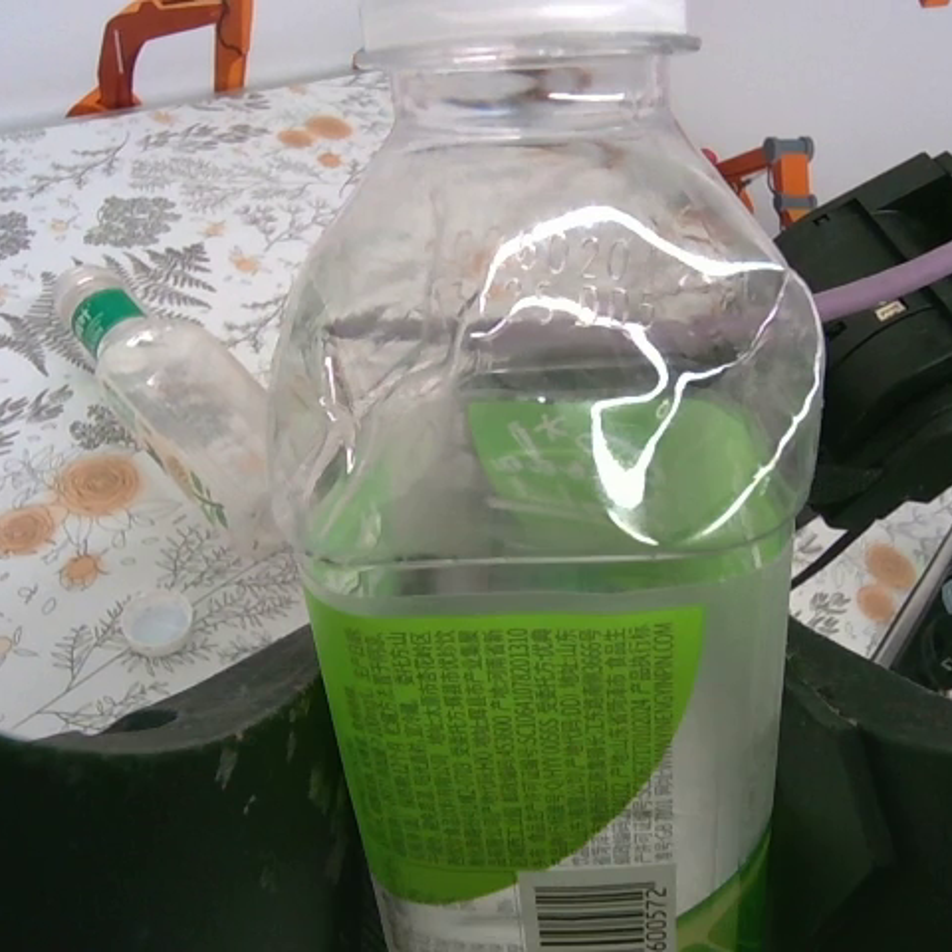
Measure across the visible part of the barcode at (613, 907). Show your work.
True size: about 1.6 cm
Opposite edges: (522, 907), (675, 907)
Size in pixels = 675 - 522 = 153 px
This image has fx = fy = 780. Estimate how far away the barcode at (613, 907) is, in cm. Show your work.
Distance = focal length * true size / size in pixels = 780 * 1.6 / 153 = 8.2 cm
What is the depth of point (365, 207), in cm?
7.8
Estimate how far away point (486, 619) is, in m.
0.068
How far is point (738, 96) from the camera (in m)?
0.794
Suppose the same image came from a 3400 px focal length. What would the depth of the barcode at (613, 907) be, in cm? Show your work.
Distance = focal length * true size / size in pixels = 3400 * 1.6 / 153 = 35.6 cm
